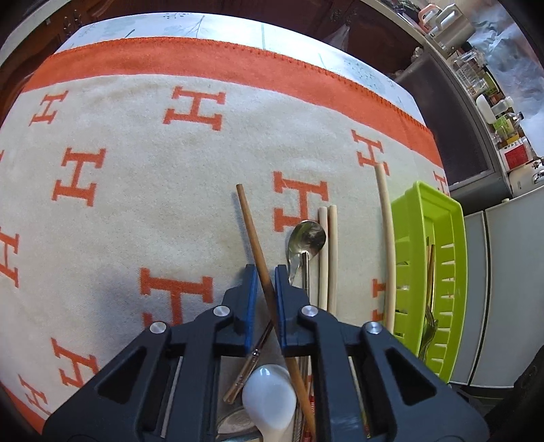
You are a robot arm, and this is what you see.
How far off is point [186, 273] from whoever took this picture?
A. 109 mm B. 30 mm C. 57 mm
A.
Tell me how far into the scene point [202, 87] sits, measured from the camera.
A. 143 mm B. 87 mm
A.
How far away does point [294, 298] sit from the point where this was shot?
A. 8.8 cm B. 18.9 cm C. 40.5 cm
A.
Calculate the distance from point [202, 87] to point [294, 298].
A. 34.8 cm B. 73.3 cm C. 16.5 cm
C.
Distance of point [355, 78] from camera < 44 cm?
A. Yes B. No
A.
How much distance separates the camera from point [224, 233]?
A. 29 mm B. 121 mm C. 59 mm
B.
